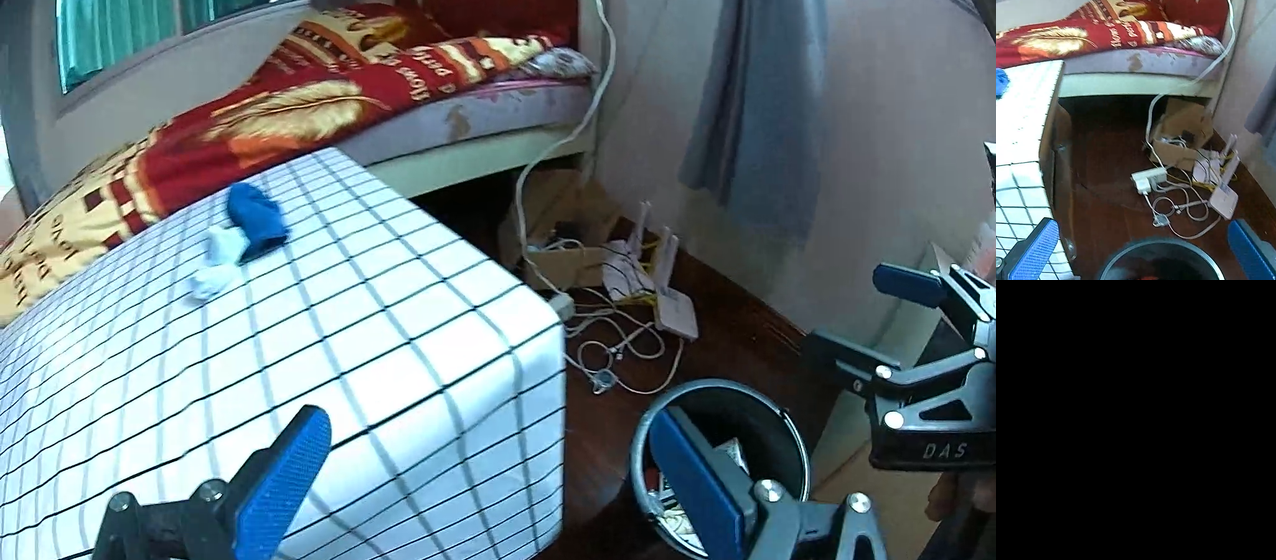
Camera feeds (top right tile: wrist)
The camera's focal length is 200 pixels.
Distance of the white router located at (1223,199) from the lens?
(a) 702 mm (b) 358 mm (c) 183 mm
a
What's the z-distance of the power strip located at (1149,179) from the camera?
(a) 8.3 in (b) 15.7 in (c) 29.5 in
c
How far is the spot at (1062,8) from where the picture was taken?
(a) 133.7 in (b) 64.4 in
b
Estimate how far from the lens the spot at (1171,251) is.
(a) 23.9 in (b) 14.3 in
b
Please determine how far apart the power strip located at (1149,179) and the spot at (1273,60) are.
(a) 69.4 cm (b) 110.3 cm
a
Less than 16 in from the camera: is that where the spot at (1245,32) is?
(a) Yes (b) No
b
